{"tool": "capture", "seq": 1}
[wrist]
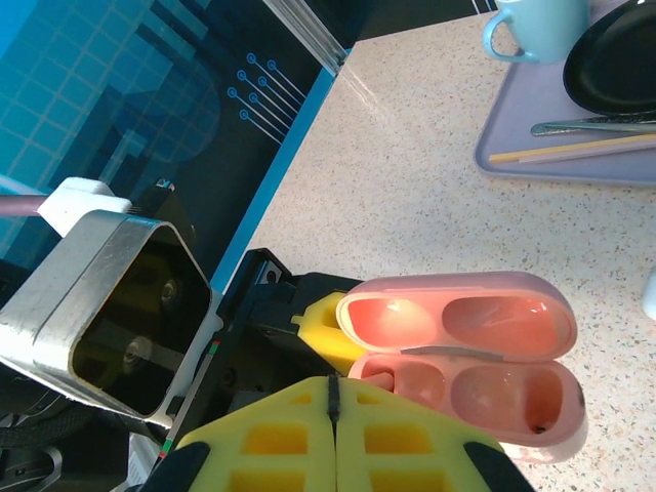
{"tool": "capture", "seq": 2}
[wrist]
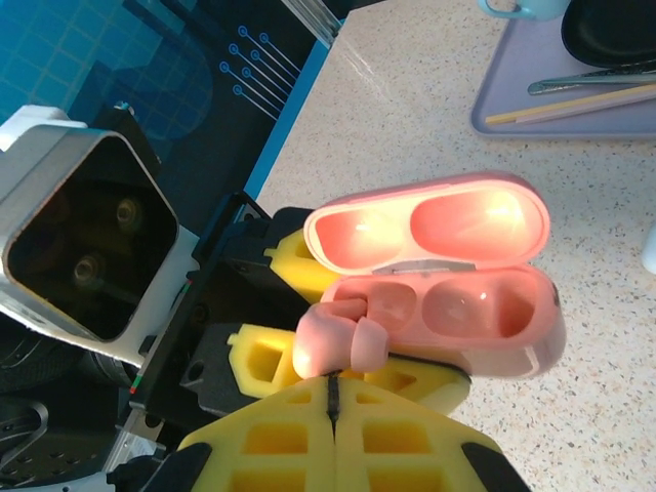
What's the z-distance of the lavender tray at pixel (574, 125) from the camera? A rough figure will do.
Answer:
38 centimeters
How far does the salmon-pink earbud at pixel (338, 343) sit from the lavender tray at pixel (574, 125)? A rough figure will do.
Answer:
39 centimeters
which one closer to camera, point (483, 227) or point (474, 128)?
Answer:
point (483, 227)
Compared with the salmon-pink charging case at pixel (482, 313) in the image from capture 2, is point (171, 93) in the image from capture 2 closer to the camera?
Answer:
no
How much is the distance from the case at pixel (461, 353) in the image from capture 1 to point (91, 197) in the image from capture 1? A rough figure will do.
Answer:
12 centimeters
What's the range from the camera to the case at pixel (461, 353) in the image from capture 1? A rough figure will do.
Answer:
11 centimeters
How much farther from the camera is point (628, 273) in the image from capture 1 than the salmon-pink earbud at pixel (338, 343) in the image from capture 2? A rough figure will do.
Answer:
24 centimeters
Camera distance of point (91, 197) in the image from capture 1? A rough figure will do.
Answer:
12 centimeters
